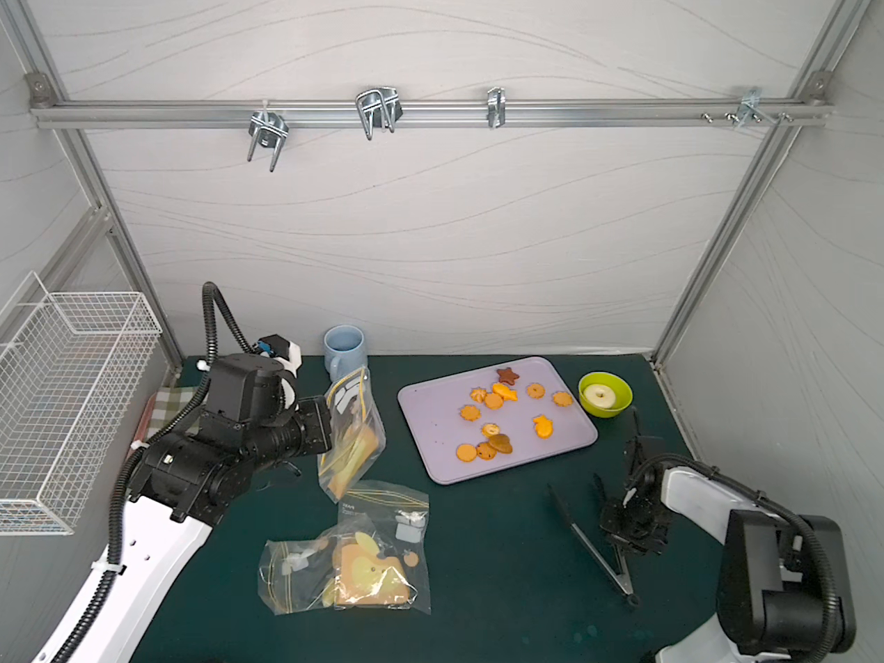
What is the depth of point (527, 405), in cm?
115.9
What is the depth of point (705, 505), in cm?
60.2
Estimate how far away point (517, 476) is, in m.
1.021
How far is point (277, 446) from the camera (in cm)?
55.0
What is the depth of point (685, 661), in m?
0.611
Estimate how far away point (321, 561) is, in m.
0.855
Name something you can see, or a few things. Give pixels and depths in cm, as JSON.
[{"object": "clear zip bag with duck", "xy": [351, 565], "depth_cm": 86.1}]
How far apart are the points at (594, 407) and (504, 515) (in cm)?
33.6
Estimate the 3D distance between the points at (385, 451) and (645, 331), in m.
0.740
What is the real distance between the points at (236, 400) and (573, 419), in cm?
84.0
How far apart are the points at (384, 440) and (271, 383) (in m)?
0.404
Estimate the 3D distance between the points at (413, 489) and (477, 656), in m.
0.314
